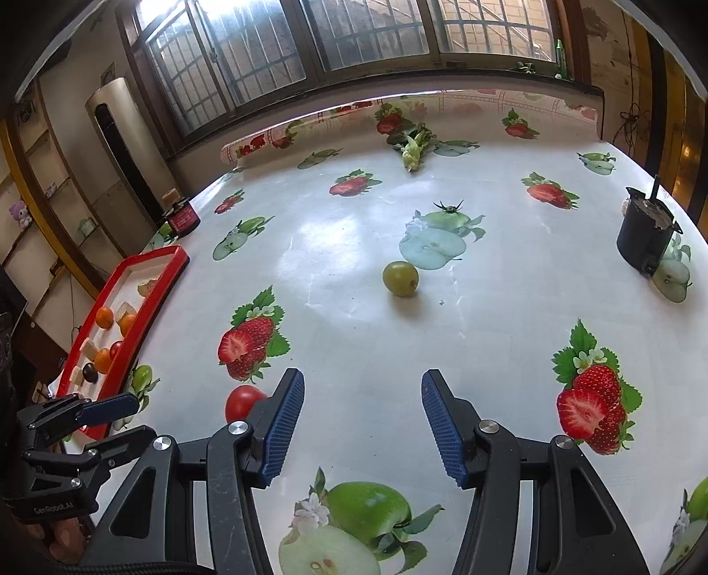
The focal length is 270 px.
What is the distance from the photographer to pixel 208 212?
1.544 feet

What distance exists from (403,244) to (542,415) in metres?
0.184

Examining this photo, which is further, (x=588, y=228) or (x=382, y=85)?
(x=382, y=85)

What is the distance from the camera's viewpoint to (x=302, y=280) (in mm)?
249

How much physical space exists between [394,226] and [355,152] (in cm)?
28.3

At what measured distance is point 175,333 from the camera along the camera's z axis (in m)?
0.251

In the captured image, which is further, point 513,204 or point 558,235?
point 513,204

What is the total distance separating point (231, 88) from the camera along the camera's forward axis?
3.957ft

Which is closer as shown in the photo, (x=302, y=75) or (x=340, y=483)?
(x=340, y=483)

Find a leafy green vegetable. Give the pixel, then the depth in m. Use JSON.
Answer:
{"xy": [414, 148], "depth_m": 0.342}

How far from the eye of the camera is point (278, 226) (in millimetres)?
330

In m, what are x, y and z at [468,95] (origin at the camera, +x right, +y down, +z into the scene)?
(0.212, -0.413, 0.390)

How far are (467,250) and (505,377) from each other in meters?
0.121

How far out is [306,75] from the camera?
1062 mm

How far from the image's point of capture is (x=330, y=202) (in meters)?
0.337

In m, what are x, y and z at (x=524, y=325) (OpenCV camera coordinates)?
(0.113, 0.015, 0.165)

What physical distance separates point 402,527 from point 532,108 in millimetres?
658

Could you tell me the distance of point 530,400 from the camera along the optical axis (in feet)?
0.436

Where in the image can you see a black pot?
(647, 241)
